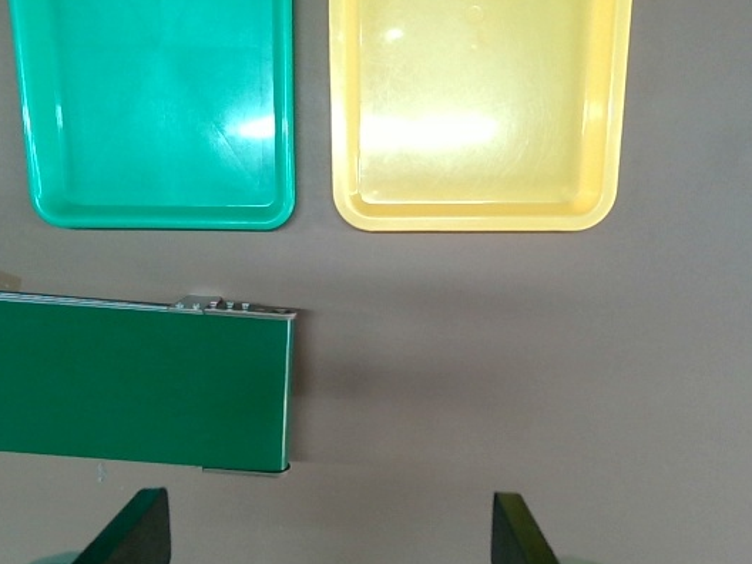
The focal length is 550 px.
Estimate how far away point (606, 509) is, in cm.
60.0
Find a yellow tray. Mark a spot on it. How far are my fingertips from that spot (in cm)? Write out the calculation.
Where the fingertips would meet: at (336, 506), depth ≈ 16.4 cm
Yellow tray: at (477, 71), depth ≈ 51.5 cm
Forward = object depth - fingertip depth = 51.5 - 16.4 = 35.1 cm
Right of the fingertips ≈ 11.0 cm
Down from the fingertips ≈ -27.9 cm
Straight-line distance = √(forward² + right² + down²) = √(35.1² + 11.0² + (-27.9)²) = 46.2 cm
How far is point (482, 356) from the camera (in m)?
0.568
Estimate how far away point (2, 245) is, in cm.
55.4
